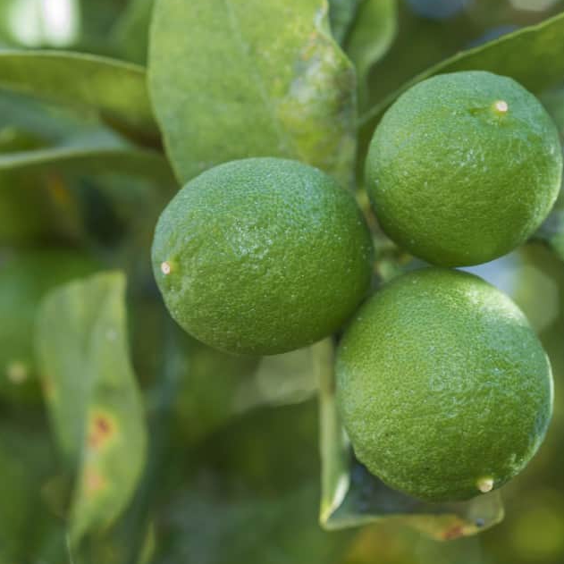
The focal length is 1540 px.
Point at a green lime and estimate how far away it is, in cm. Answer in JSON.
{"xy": [442, 386], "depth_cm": 29.7}
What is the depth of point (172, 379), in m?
0.447
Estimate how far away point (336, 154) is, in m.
0.347
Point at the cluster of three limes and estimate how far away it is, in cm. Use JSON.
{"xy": [418, 326], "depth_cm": 30.3}
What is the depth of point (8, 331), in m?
0.425
